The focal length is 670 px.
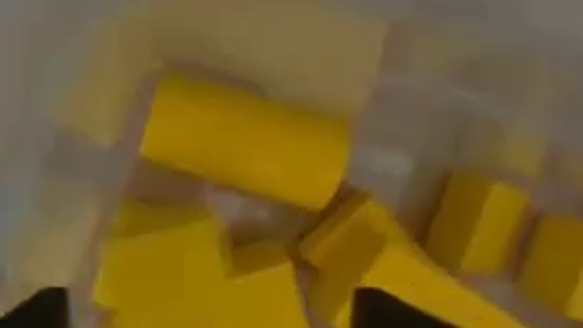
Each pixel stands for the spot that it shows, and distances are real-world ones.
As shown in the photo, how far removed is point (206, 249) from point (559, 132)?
13.0cm

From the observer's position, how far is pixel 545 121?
248 mm

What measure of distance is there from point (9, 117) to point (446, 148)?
0.491ft

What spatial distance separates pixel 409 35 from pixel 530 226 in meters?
0.077

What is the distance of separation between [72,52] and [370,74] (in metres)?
0.100

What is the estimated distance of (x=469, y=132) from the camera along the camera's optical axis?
24.4cm

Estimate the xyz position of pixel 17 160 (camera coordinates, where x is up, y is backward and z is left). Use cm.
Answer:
(0.1, -21.4, 9.3)

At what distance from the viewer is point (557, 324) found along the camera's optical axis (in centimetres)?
24.9

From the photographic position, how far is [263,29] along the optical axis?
0.224m

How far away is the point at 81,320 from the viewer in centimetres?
21.5

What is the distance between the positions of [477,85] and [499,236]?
0.170 feet

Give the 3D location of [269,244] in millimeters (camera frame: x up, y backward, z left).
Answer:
(-27, -221, 8)

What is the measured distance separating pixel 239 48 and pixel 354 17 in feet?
0.130

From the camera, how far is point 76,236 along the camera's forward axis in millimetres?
222

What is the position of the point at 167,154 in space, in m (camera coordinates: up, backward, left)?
(0.003, -0.206, 0.039)

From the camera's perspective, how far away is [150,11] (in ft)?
0.711

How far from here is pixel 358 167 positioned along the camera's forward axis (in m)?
0.237

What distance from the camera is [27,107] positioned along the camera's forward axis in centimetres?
21.2
